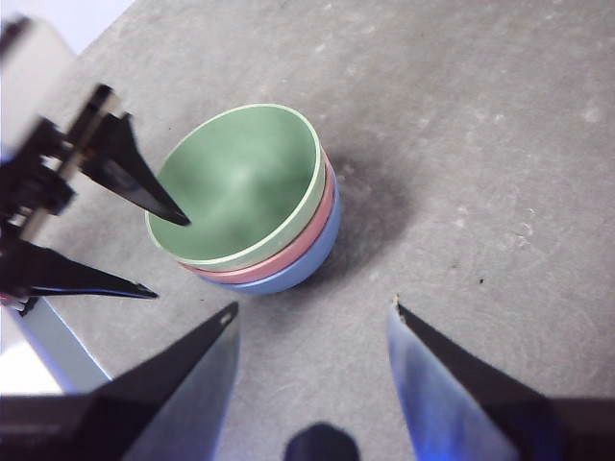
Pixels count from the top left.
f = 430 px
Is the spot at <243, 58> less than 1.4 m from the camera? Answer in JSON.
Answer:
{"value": true}
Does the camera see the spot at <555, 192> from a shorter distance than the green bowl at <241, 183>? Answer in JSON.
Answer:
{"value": true}
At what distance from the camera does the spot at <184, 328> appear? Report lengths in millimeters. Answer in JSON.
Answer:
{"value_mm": 411}
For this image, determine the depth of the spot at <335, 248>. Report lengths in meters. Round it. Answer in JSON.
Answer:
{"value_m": 0.40}
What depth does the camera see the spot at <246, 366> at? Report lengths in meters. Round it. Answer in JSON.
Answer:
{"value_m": 0.37}
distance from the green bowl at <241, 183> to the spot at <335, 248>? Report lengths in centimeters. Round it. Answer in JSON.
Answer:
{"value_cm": 11}
